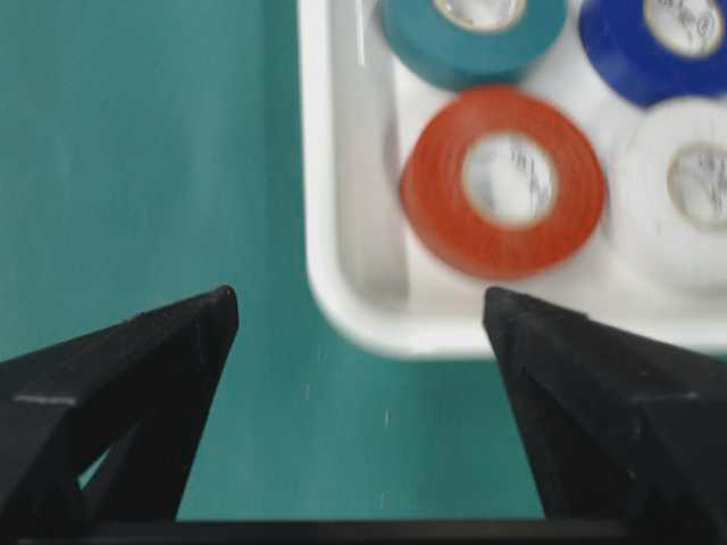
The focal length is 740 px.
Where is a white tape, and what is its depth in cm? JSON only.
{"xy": [667, 218], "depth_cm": 28.9}
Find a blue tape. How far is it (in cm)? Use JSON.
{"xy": [456, 57], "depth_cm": 27.8}
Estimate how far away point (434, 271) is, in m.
0.277
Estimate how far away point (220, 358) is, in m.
0.148
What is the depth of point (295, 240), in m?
0.272
